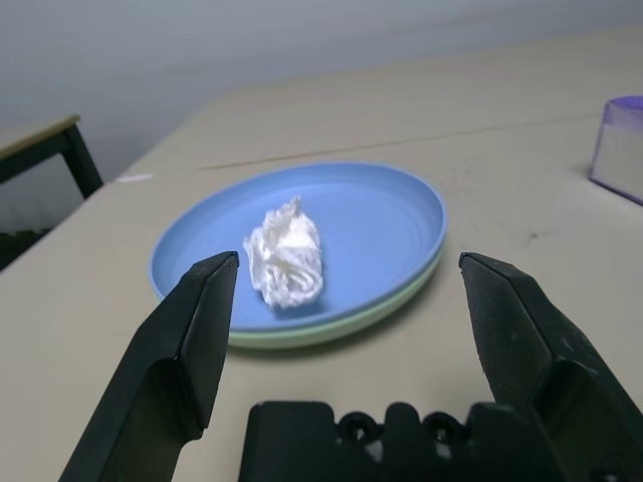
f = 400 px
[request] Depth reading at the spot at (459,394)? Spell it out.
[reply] One hundred seventy-two millimetres.
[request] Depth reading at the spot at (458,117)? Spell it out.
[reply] Five hundred twelve millimetres.
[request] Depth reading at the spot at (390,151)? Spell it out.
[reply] Four hundred fifty-one millimetres.
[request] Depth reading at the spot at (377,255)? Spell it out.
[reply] Two hundred fifty-two millimetres.
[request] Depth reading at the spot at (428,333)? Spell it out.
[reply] Two hundred six millimetres.
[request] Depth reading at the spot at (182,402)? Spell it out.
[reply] Eighty-one millimetres.
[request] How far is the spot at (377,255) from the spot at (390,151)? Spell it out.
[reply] Two hundred thirty-three millimetres.
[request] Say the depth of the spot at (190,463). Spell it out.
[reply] One hundred sixty-four millimetres.
